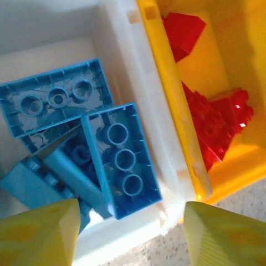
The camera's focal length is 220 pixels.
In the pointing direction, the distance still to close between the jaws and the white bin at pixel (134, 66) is 5.4 cm.
